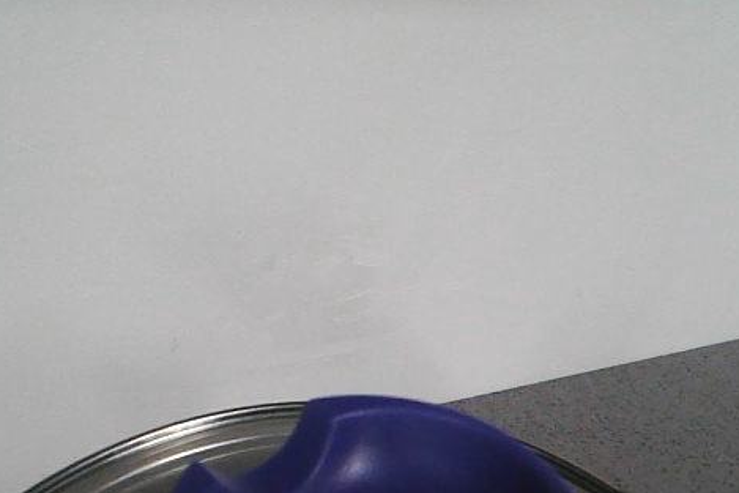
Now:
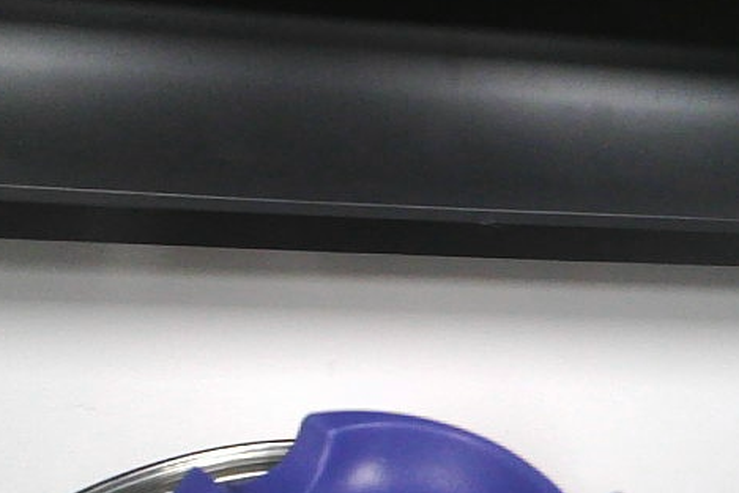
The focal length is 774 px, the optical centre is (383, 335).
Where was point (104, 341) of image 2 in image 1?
out of view
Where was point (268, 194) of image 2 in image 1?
out of view
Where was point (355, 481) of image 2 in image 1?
moved
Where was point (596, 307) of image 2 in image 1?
out of view
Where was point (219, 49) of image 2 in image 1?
out of view
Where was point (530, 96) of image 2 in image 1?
out of view
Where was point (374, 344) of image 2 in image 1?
out of view
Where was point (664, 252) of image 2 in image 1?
out of view
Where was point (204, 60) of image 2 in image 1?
out of view
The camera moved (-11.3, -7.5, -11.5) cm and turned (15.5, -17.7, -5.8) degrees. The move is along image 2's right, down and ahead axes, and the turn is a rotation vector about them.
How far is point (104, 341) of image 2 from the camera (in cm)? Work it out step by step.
Match in image 1: out of view, so can't triangulate
Estimated depth ≈ 39.9 cm
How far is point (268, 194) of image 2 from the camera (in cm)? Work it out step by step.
Match in image 1: out of view, so can't triangulate
Estimated depth ≈ 32.3 cm
